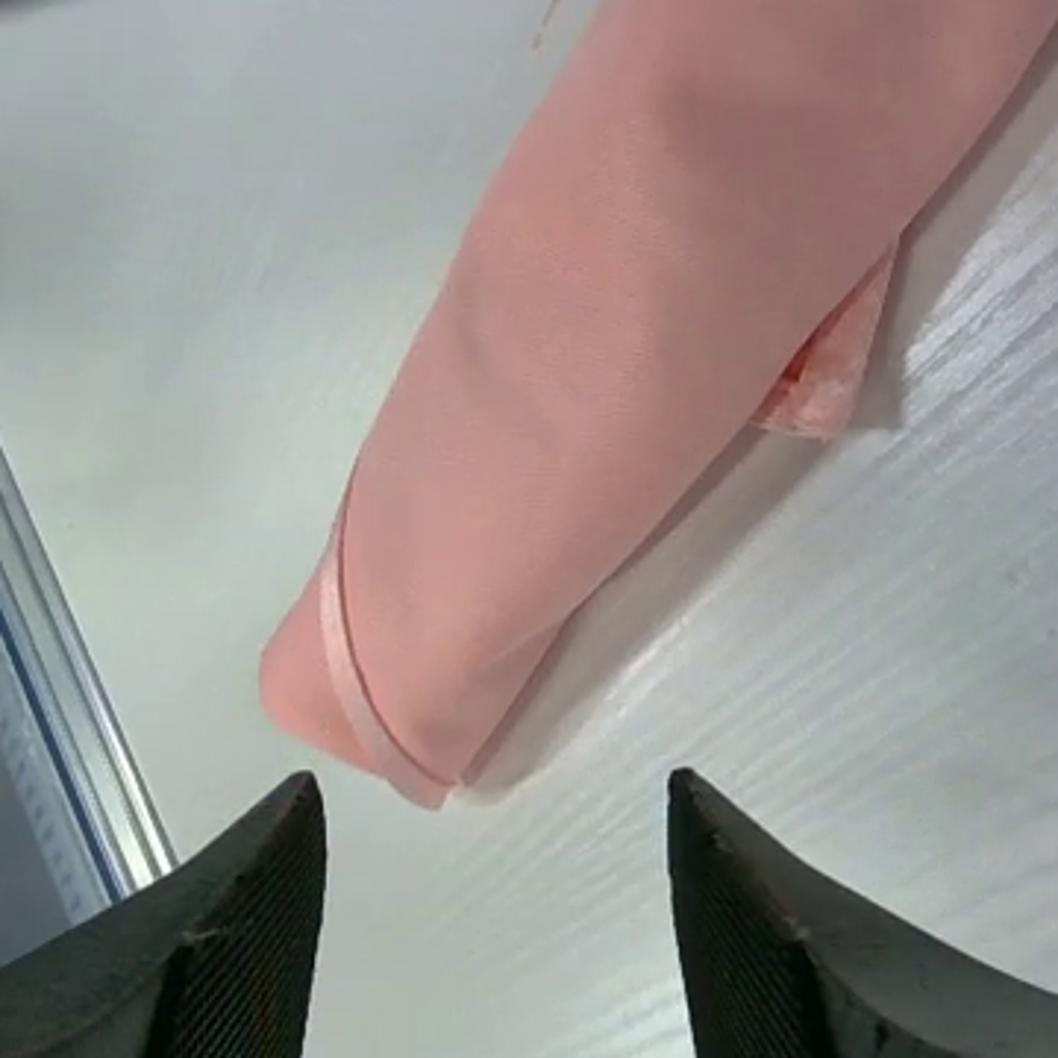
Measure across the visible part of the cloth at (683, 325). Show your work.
Physical size ≈ 6.5 cm
Edges: (476, 212), (845, 414)
Apparent size = sqrt((845 - 476)^2 + (414 - 212)^2) = 421 px
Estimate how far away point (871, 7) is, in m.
0.126
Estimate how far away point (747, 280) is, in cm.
14.9
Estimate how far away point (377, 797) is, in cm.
29.0
